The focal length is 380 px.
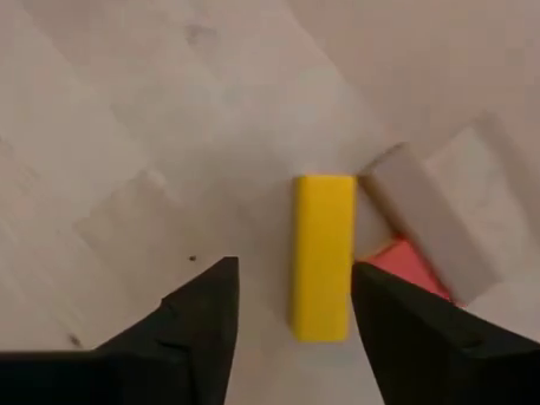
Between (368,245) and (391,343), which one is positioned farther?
(368,245)

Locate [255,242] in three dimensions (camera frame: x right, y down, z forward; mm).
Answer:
(-7, 18, 175)

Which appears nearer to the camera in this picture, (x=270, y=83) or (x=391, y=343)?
(x=391, y=343)

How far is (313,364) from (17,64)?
0.190 m

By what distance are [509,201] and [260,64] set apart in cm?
13.2

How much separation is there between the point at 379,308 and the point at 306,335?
0.083 metres

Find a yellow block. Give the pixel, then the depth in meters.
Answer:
[323,253], 0.164 meters

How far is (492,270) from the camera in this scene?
0.567 ft

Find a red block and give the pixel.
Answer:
(407, 268)

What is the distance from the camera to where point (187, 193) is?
0.563 ft

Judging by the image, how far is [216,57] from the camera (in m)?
0.170

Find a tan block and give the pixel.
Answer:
(428, 222)

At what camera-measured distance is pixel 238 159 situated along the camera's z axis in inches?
6.79

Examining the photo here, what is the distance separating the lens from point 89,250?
170mm

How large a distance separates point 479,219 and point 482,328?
0.130 m

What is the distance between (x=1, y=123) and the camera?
16.5cm

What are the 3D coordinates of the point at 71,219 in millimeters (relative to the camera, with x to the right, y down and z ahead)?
(-89, 7, 169)

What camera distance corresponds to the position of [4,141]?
0.166 meters

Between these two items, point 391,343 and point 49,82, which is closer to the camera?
point 391,343

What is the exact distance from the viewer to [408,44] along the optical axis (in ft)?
0.573
